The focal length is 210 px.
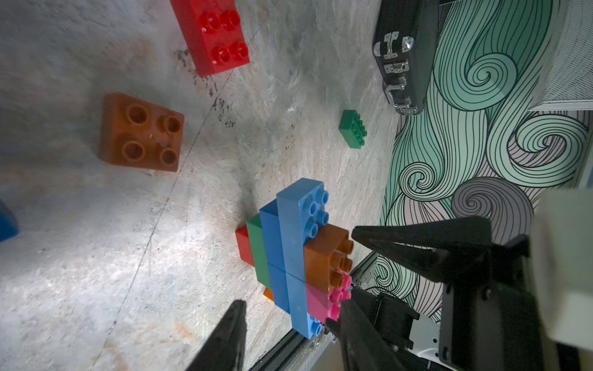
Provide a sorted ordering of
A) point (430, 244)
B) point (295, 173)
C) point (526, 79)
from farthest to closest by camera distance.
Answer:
point (526, 79)
point (295, 173)
point (430, 244)

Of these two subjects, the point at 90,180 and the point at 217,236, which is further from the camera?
the point at 217,236

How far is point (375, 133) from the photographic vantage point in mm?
483

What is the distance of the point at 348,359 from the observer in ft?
0.27

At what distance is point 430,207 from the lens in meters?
0.68

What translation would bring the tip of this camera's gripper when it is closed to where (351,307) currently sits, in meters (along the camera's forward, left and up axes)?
(-0.010, -0.024, 0.005)

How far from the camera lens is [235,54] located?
0.14 m

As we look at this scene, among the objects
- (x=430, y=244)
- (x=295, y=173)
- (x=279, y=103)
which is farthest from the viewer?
(x=295, y=173)

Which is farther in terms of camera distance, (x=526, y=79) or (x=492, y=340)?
(x=526, y=79)

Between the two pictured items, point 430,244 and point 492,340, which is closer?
point 492,340

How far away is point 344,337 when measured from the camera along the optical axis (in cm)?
8.6

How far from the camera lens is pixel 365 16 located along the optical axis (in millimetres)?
335

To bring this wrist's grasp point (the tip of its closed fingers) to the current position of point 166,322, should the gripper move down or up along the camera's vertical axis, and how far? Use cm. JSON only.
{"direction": "down", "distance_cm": 4.3}

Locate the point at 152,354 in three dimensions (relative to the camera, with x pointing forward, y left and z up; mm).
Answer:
(152, 102, -113)

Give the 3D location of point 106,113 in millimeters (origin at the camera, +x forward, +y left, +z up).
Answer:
(103, 92, 35)

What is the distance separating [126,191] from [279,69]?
16.1cm

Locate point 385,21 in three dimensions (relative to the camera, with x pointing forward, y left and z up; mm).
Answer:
(363, -162, 276)

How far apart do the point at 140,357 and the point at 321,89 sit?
0.30 meters

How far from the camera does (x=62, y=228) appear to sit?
0.338 ft

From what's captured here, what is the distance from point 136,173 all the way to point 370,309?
466 mm

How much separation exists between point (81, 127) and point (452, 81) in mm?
835

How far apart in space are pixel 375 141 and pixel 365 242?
0.38m

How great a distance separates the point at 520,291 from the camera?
0.371 ft

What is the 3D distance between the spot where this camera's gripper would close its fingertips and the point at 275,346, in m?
0.25

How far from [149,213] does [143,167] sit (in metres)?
0.04

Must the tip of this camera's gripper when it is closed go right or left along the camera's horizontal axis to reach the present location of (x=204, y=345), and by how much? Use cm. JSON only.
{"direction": "left", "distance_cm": 2.8}

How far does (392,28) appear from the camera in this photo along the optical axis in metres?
0.36
